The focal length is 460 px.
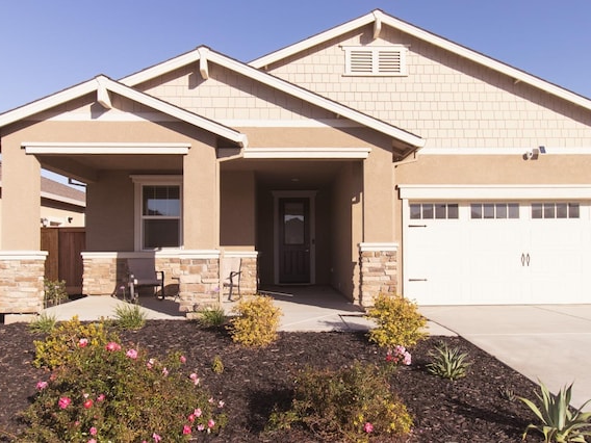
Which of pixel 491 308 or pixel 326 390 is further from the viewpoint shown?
pixel 491 308

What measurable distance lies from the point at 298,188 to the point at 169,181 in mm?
3978

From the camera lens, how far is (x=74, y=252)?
1168 cm

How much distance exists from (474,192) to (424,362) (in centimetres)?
535

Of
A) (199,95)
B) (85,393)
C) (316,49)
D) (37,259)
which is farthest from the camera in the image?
(316,49)

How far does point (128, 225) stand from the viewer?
35.7ft

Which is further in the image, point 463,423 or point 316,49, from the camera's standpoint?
point 316,49

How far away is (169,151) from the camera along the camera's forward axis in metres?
7.58

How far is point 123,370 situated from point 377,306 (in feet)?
11.1

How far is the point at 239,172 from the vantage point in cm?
1076

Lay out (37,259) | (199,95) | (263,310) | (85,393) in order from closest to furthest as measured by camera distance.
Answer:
(85,393) < (263,310) < (37,259) < (199,95)

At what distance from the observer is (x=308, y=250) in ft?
44.3

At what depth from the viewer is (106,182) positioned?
35.7 feet

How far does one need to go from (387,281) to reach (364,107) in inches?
163

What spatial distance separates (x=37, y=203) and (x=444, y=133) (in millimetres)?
7998

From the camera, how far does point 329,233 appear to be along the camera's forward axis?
1333 centimetres

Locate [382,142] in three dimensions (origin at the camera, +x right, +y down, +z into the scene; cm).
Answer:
(156, -141, 830)

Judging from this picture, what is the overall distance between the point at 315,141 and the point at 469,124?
3.83m

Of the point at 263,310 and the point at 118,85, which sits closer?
the point at 263,310

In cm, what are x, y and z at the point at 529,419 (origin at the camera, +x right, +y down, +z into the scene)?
(200, 170, 397)

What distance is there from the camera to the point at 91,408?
3.62m

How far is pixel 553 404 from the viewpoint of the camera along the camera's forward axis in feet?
12.4

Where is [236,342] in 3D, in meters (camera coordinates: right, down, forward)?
(-0.76, 1.56, 5.94)
